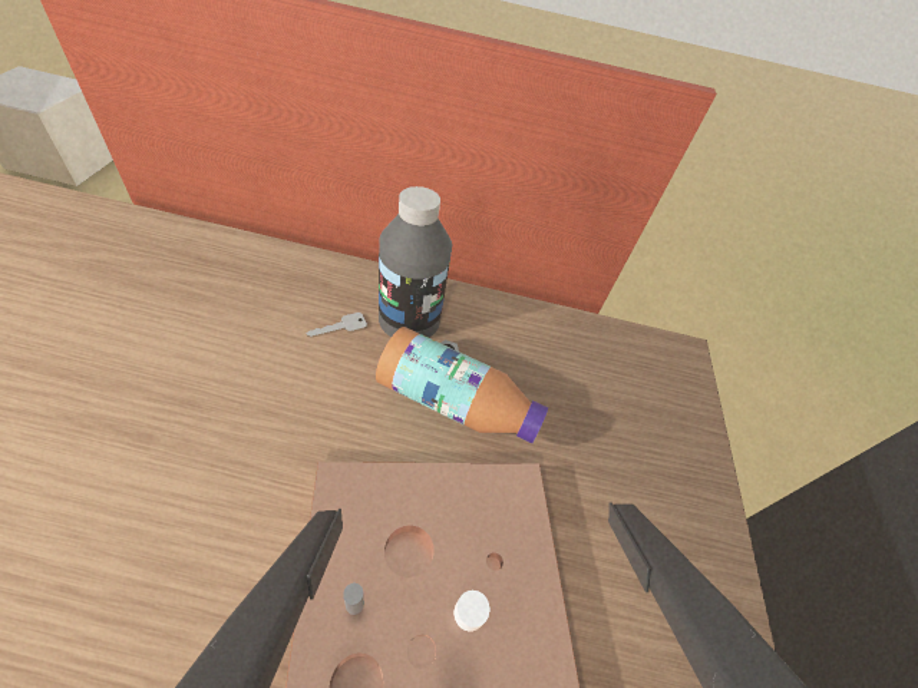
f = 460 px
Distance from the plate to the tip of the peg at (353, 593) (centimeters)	3
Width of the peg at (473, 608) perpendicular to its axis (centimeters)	2
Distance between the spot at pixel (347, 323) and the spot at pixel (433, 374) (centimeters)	12
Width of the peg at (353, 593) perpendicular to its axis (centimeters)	1
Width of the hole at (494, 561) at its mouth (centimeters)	1
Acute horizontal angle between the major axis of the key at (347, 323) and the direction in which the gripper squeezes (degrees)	26
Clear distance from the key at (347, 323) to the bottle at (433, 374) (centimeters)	5
